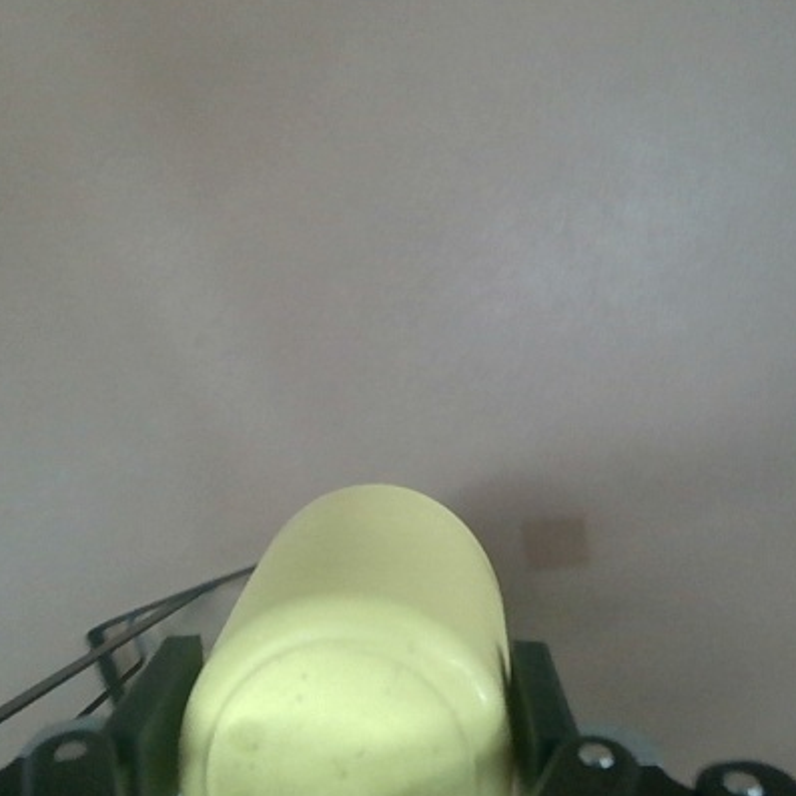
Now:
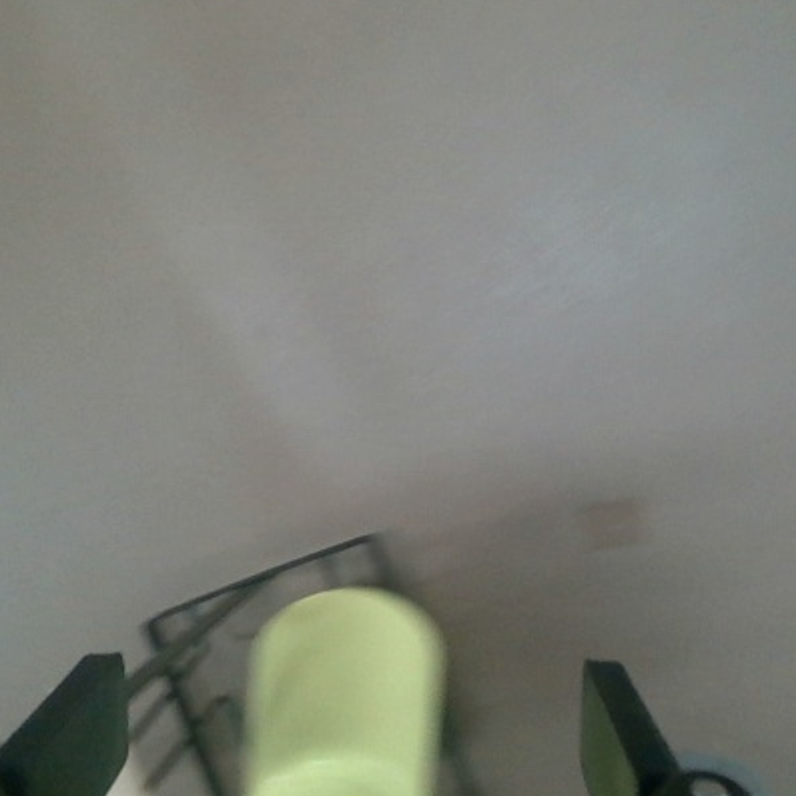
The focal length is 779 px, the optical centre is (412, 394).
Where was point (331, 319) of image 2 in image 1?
[269, 327]
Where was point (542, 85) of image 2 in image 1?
[482, 80]
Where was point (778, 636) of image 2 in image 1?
[730, 664]
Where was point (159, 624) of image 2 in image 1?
[105, 630]
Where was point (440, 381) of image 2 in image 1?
[377, 391]
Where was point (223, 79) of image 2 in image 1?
[163, 82]
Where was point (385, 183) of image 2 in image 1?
[323, 186]
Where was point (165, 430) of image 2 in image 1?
[109, 438]
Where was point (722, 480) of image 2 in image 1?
[671, 497]
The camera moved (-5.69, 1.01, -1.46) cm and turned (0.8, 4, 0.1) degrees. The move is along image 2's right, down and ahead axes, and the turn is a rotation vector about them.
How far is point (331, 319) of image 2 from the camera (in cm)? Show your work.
Same point in image 1: (269, 327)
Lens distortion: small
Without the rotation = (269, 327) rotated by (-0.8, -4, -0.1) degrees = (212, 337)
Disparity in x = 212 - 331 = -119 px
Pixels from centre = 212 - 412 = -200 px
Depth = (focal length * move right - pixels from centre * move ahead) / disparity = (779 * (-5.69) - (-200) * (-1.46)) / (-119) = (-4432.51 - 292) / (-119) = -4724.51 / (-119) = 39.7 cm
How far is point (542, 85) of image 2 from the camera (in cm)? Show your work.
Same point in image 1: (482, 80)
Lens distortion: small
Without the rotation = (482, 80) rotated by (-0.8, -4, -0.1) degrees = (427, 94)
Disparity in x = 427 - 542 = -115 px
Pixels from centre = 427 - 412 = 15 px
Depth = (focal length * move right - pixels from centre * move ahead) / disparity = (779 * (-5.69) - 15 * (-1.46)) / (-115) = (-4432.51 - (-21.9)) / (-115) = -4410.61 / (-115) = 38.4 cm
